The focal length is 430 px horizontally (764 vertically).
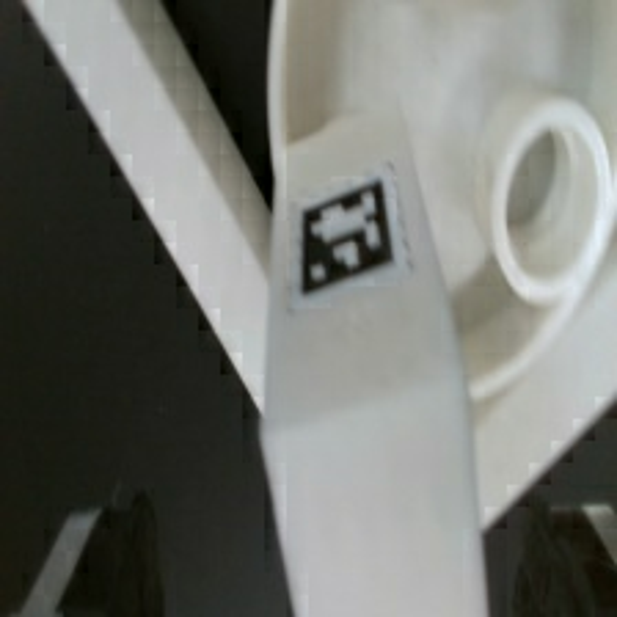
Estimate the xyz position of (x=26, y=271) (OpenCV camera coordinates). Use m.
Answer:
(-0.113, -0.007, 0.172)

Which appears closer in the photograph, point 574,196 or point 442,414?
point 442,414

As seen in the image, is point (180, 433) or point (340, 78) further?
point (180, 433)

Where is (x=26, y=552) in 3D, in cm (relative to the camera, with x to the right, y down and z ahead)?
(-13.4, 6.6, 20.4)

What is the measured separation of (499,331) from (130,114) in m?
0.119

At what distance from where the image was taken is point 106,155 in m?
0.160

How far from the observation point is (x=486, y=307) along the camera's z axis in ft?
0.479

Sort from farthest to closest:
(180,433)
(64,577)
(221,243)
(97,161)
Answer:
(180,433) → (97,161) → (221,243) → (64,577)

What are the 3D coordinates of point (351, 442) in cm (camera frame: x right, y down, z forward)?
(0.7, 1.3, 7.5)

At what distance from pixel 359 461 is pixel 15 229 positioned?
0.157m

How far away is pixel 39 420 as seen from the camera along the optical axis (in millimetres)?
187

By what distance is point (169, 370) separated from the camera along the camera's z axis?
0.177 metres

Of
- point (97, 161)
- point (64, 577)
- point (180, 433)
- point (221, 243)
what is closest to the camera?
point (64, 577)

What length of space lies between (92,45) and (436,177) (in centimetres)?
10.7

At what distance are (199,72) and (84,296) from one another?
0.233 ft

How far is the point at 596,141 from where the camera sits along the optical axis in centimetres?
12.1

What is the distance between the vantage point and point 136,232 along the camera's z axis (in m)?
0.165

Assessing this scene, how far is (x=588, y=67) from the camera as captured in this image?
5.33 inches

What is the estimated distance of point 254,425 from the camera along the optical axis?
180 millimetres

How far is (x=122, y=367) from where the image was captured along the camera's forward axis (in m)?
0.179

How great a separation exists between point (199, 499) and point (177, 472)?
0.038 ft

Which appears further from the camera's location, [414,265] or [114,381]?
[114,381]

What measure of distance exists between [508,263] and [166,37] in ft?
0.369
